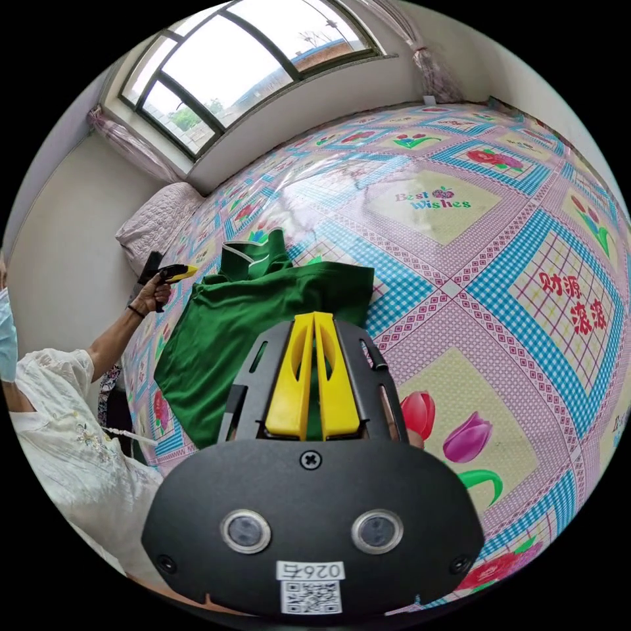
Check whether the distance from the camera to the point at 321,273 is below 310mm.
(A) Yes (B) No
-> A
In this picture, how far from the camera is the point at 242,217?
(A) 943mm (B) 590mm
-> B
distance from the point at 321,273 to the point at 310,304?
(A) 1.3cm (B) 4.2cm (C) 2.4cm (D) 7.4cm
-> B
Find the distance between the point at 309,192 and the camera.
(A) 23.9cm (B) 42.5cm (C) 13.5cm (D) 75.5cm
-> B
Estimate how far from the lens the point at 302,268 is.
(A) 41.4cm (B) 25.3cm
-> B
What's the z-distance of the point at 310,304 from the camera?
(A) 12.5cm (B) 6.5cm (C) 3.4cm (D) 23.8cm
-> D
